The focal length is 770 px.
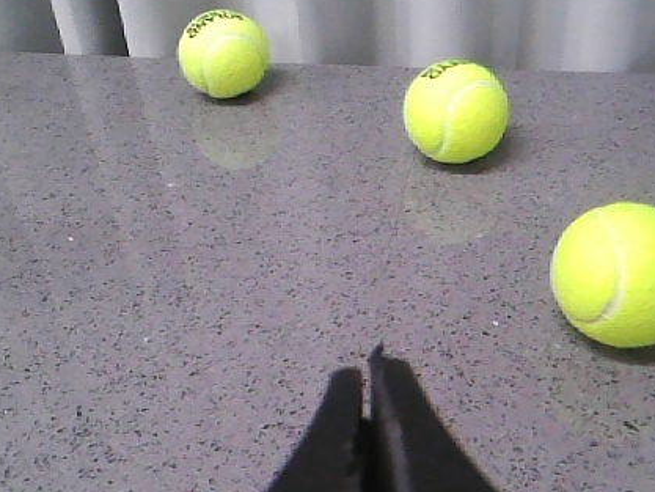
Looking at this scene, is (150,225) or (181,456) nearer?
(181,456)

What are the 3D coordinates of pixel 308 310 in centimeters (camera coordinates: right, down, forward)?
(-1.0, 3.3, 40.4)

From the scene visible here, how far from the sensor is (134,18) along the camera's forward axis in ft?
2.243

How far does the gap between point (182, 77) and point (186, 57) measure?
0.249 feet

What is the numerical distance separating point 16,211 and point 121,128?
115mm

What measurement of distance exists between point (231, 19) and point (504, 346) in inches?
13.44

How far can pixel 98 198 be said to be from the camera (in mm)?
508

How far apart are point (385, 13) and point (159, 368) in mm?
401

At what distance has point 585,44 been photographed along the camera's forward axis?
2.027 ft

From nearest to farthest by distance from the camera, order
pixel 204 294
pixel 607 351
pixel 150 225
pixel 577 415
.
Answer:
pixel 577 415 → pixel 607 351 → pixel 204 294 → pixel 150 225

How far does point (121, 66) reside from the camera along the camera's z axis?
68.2cm

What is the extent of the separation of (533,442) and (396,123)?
296 millimetres

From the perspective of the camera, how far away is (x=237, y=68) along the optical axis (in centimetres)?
57.7

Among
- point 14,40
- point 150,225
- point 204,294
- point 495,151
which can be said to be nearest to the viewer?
point 204,294

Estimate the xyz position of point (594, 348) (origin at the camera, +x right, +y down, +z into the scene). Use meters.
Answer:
(0.127, 0.048, 0.367)

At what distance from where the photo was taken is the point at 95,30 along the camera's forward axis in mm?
709

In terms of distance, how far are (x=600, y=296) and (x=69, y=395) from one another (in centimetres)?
24.6

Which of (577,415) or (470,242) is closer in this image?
(577,415)

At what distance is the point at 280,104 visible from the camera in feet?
1.971

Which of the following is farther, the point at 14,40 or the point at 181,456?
the point at 14,40

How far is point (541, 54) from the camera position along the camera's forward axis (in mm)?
648

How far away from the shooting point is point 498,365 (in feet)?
1.190

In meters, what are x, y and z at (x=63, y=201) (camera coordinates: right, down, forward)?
(-0.170, -0.029, 0.508)
